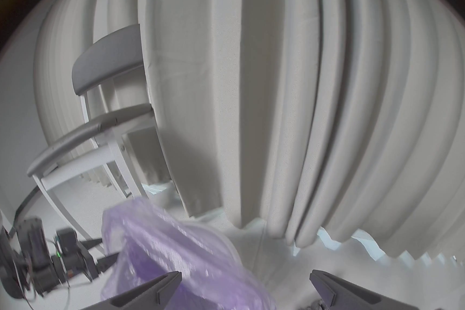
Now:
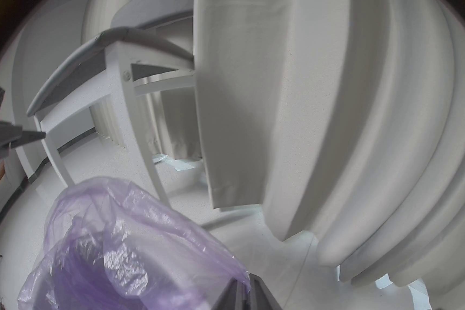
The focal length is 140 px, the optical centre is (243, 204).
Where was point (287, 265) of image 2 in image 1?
[249, 243]
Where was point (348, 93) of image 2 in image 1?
[249, 136]
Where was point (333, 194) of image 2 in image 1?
[264, 189]
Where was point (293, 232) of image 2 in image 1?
[247, 220]
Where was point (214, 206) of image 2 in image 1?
[189, 215]
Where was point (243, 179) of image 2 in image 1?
[205, 192]
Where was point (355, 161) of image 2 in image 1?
[270, 167]
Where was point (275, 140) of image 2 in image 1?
[219, 164]
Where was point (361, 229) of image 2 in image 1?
[282, 207]
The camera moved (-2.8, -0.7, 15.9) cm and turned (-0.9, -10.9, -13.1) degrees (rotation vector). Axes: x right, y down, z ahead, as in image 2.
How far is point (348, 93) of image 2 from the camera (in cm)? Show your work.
Match in image 1: (249, 136)
Lens distortion: too large to triangulate
Depth ~ 11.5 cm
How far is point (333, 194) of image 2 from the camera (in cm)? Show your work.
Match in image 1: (264, 189)
Lens distortion: too large to triangulate
Depth ~ 25.4 cm
